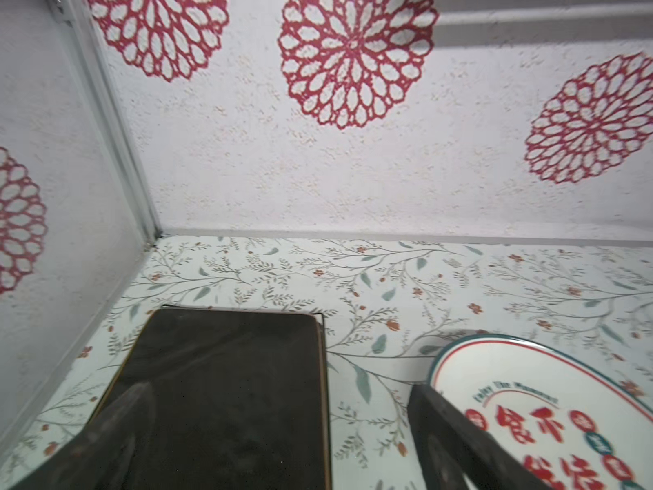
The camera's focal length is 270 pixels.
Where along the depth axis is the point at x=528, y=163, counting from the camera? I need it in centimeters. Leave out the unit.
50.5

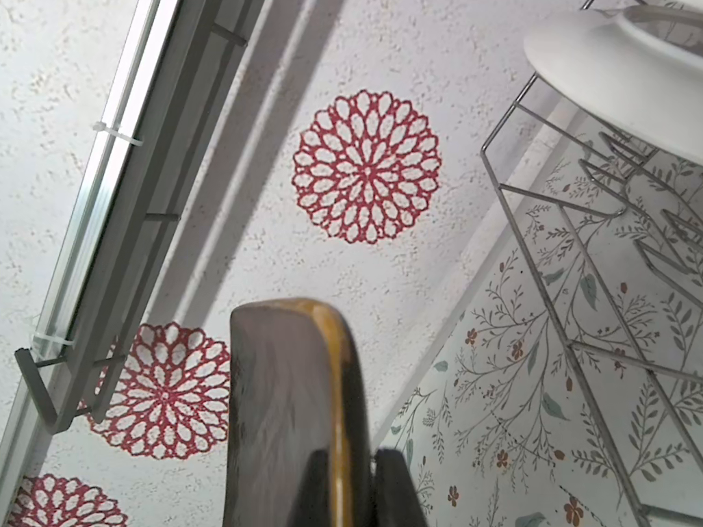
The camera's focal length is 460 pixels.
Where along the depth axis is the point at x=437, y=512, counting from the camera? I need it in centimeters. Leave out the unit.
48.3

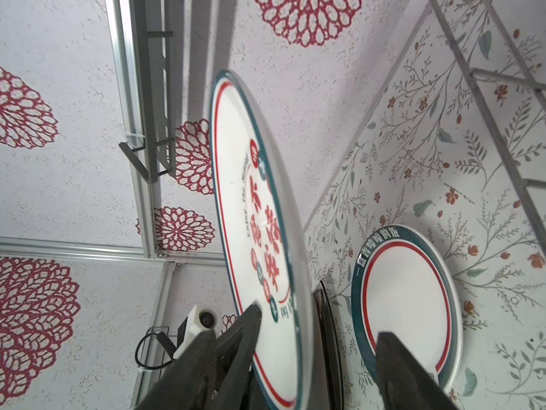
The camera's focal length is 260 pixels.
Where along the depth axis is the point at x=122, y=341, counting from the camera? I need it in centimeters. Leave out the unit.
72.0

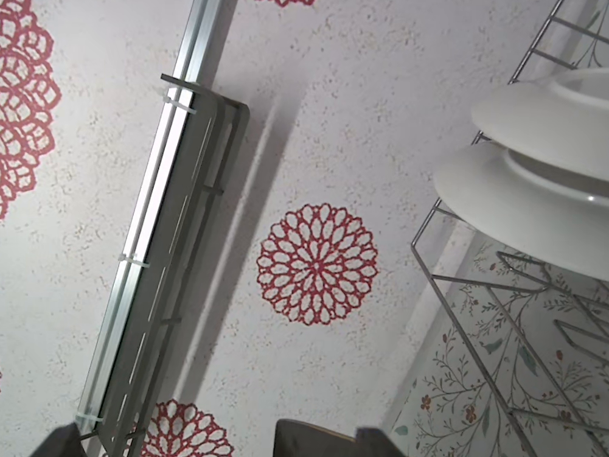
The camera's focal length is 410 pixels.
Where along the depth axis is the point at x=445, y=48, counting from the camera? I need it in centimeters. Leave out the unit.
55.3

